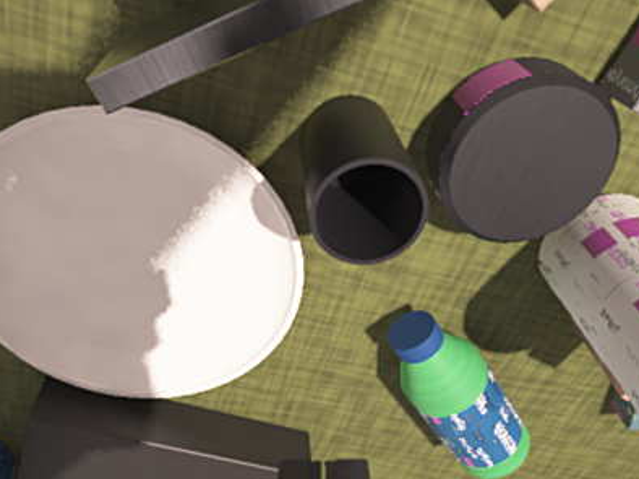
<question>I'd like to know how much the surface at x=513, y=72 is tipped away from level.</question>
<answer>89 deg</answer>
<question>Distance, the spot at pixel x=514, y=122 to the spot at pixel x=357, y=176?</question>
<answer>7.9 cm</answer>
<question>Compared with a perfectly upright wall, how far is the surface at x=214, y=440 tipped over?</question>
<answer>0 deg</answer>
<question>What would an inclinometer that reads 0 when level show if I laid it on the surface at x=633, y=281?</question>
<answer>90 deg</answer>
